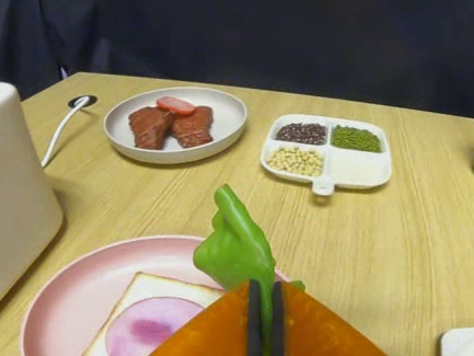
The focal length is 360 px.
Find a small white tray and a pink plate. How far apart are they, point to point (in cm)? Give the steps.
Small white tray: at (353, 168), depth ≈ 44.0 cm
Pink plate: at (70, 308), depth ≈ 21.6 cm
Gap across the image ≈ 28.0 cm
Depth gap = 44.0 - 21.6 = 22.4 cm
Distance = √(gap across the image² + depth gap²) = √(28.0² + 22.4²) = 35.9 cm
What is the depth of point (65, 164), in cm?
43.3
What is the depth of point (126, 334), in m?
0.194
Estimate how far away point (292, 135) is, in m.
0.518
